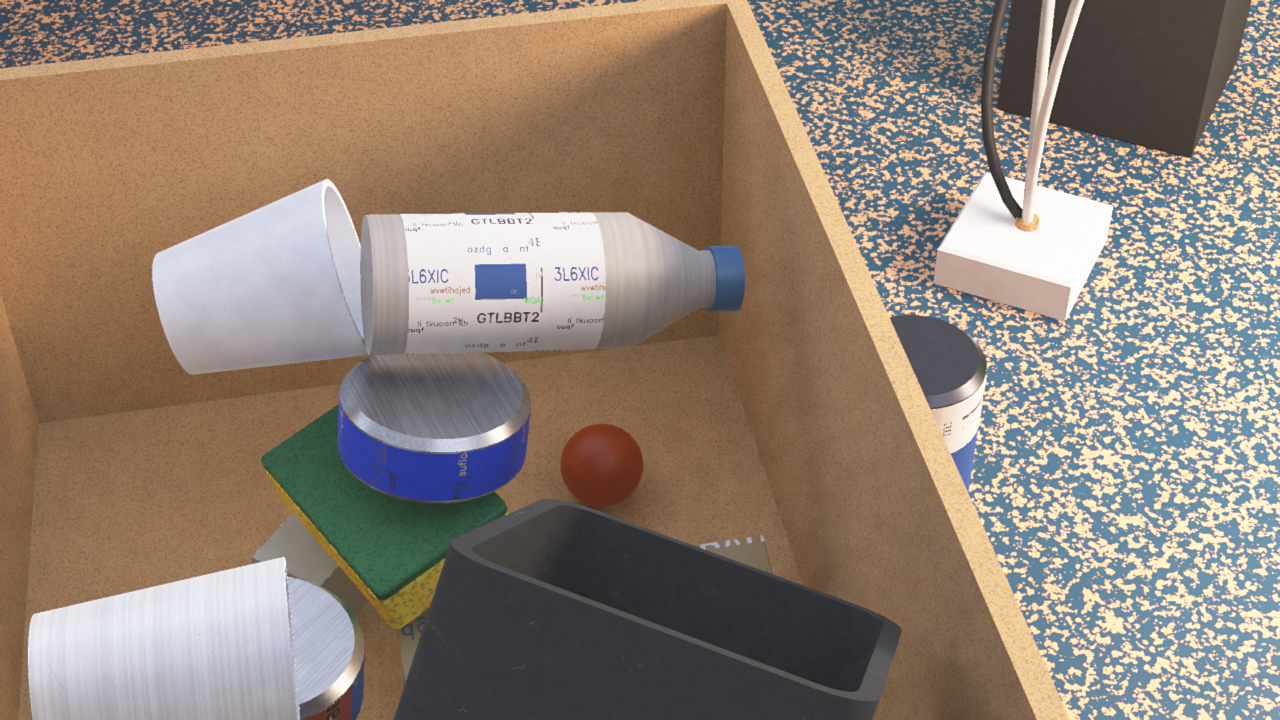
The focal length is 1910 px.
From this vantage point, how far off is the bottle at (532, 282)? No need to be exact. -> 82 centimetres
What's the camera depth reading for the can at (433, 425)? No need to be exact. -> 83 centimetres
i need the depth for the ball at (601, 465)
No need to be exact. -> 96 centimetres
